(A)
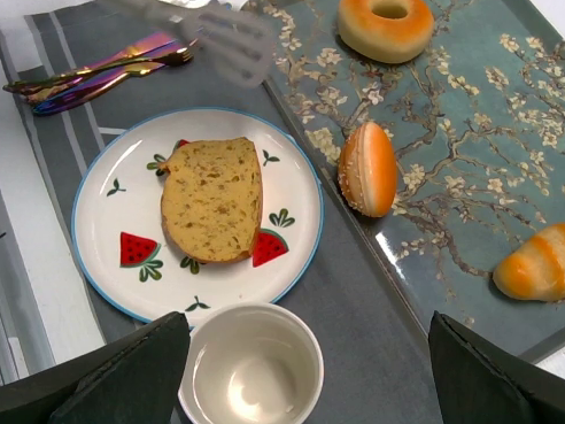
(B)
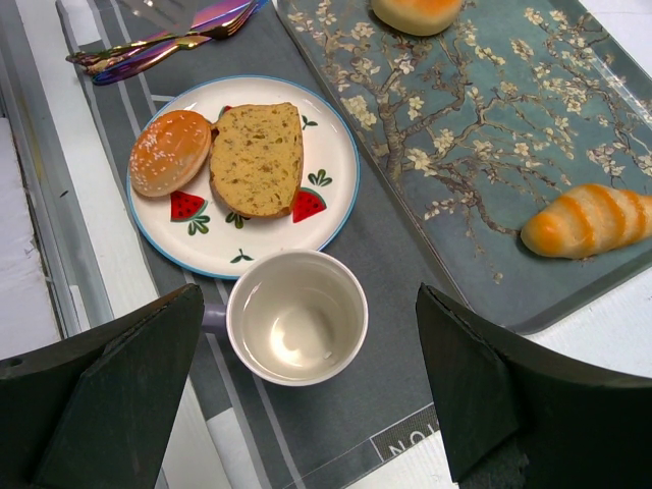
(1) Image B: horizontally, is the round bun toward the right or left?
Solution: Left
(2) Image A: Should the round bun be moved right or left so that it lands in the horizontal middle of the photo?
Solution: Left
